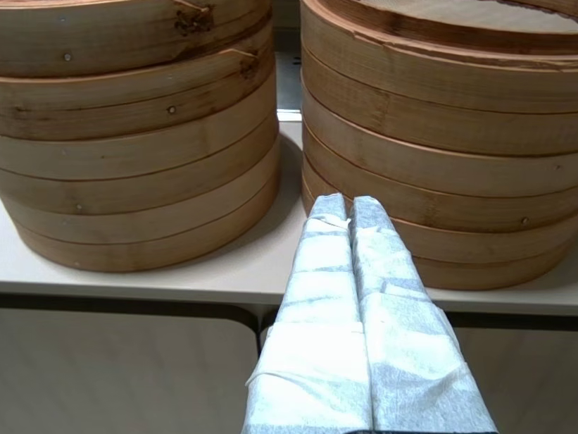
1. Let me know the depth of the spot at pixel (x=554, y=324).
approx. 36 cm
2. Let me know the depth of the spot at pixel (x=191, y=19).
approx. 27 cm
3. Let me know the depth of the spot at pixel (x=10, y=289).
approx. 39 cm
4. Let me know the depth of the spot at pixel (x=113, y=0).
approx. 25 cm
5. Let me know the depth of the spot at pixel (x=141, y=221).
approx. 35 cm
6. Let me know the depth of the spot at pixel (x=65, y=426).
approx. 54 cm
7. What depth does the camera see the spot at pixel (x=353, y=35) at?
approx. 27 cm
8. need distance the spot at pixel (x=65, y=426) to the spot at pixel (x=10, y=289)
approx. 25 cm
